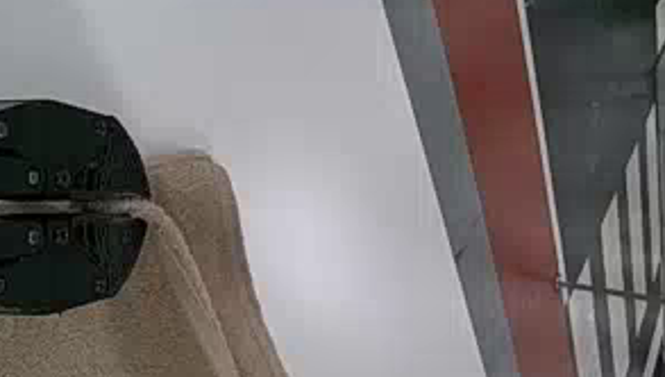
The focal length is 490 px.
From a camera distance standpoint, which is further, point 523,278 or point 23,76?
point 523,278

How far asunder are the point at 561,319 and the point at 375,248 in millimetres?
3642

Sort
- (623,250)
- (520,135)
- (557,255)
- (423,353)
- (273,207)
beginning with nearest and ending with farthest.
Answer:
(273,207)
(423,353)
(520,135)
(557,255)
(623,250)

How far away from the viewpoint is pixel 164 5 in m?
0.267

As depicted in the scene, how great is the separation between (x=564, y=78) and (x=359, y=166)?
3376 millimetres

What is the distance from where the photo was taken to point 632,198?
16.767 ft

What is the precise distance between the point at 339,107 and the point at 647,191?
6483mm

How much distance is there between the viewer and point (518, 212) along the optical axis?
2.818 metres

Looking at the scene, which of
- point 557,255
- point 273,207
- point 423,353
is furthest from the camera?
point 557,255

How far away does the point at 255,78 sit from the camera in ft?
1.039

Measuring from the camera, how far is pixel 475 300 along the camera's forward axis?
7.986 feet

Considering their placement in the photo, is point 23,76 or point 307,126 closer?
point 23,76

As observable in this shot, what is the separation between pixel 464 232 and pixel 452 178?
28.7 centimetres

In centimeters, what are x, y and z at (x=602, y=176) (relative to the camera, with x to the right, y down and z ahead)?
(227.9, -10.3, 423.1)

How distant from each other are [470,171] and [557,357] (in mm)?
1981

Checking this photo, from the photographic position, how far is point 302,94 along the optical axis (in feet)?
1.145

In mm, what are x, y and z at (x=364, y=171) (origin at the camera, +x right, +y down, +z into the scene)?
(25, -14, 404)

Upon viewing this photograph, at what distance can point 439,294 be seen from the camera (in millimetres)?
502

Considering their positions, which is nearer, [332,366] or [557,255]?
[332,366]

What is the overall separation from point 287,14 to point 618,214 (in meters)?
5.162

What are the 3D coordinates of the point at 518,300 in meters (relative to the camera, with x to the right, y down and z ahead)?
(1.082, 0.656, 2.877)

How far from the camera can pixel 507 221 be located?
106.61 inches

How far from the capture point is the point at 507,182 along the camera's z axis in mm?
2686
